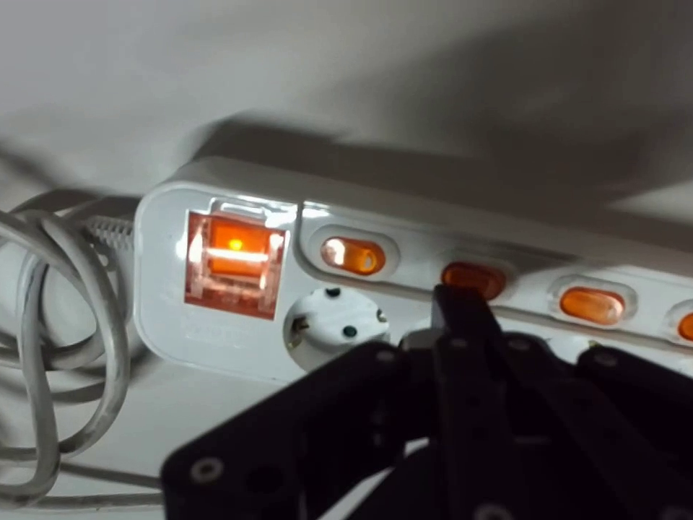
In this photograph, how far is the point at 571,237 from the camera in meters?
0.185

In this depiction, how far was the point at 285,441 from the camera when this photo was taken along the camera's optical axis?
9.2 cm

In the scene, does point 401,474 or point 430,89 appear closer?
point 401,474

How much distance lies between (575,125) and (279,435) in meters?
0.156

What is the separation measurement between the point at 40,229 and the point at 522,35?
19.1 cm

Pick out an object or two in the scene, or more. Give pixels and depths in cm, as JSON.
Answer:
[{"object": "large lit main switch", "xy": [235, 264], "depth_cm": 18.1}]

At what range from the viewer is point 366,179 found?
204 millimetres

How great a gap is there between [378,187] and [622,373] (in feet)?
0.381

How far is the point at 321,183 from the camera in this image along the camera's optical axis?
0.190 meters

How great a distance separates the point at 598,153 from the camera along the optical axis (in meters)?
0.192

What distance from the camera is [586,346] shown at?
17.9cm

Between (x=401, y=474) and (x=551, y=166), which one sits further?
(x=551, y=166)

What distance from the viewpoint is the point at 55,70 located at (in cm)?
19.9

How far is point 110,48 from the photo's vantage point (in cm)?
19.4

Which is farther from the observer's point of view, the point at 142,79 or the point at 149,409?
the point at 149,409

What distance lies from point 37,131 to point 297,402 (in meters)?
0.172

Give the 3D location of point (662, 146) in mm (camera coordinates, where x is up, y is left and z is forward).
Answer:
(41, -114, 188)

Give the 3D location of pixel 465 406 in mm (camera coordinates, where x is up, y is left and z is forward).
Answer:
(-27, -22, 95)
